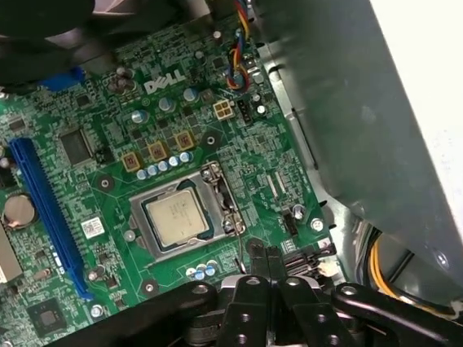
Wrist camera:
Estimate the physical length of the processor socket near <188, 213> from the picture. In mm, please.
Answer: ~65 millimetres.
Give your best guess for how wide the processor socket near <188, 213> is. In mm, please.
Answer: ~46 millimetres.
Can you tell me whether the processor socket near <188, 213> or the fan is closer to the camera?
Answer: The fan.
